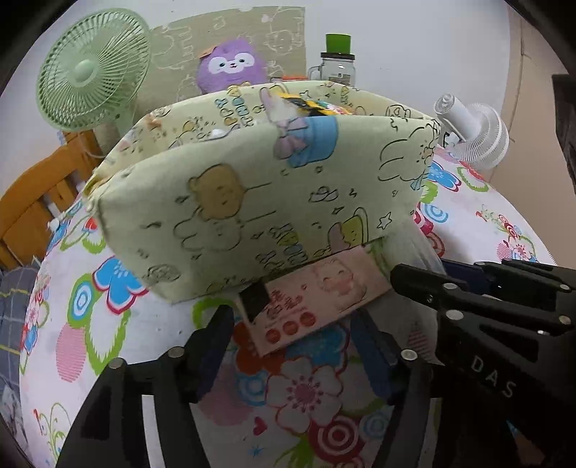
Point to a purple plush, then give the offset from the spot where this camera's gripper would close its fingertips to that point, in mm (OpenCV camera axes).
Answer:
(230, 68), offset (-112, -379, 169)

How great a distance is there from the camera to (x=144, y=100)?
1.122 feet

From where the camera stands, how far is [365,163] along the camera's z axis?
0.097 m

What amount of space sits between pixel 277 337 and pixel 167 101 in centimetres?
55.1

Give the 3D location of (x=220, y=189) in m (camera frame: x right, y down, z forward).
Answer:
(-0.027, -0.023, 0.079)

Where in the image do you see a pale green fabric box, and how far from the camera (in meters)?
[251,201], 0.089 meters

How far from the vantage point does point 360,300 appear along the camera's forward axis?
12.6 cm

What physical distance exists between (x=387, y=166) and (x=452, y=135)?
68.3 cm

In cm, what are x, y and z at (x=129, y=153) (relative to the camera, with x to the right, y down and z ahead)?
(-10.2, -6.2, 10.2)

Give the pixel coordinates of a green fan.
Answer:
(90, 72)

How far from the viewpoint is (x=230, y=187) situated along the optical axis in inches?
3.15

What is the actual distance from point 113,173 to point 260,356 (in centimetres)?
12.7

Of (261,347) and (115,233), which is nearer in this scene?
(115,233)

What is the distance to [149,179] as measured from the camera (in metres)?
0.063

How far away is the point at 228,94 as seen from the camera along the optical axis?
165 mm

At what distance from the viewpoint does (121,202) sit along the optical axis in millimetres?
63

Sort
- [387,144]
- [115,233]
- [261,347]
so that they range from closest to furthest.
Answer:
1. [115,233]
2. [387,144]
3. [261,347]

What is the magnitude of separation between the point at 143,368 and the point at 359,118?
0.137 meters

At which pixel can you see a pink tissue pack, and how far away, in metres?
(309, 306), 0.124 metres

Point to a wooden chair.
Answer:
(39,194)

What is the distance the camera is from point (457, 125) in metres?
0.449

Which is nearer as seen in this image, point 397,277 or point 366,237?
point 397,277
